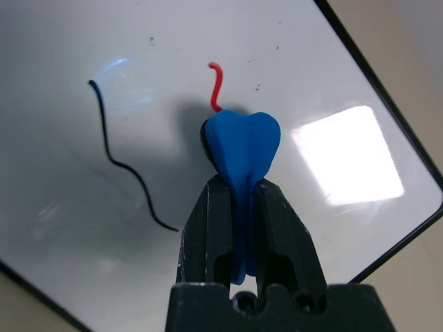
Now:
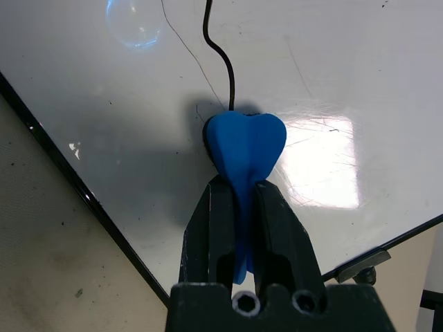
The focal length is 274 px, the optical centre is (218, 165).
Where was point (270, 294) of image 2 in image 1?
on the gripper
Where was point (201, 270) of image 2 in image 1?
on the gripper
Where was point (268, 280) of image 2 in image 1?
on the gripper
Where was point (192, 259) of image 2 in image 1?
on the gripper
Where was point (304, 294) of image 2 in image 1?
on the gripper
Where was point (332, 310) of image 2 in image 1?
on the gripper
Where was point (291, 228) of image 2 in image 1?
on the gripper
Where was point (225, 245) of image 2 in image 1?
on the gripper
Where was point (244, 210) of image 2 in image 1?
moved
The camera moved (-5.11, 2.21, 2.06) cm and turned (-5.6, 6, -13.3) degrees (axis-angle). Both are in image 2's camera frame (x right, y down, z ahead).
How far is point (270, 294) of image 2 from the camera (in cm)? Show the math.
In image 1: it moves with the camera, so can't triangulate
Depth: about 6.3 cm
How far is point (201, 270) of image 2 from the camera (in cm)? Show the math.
In image 1: it moves with the camera, so can't triangulate
Depth: about 7.2 cm
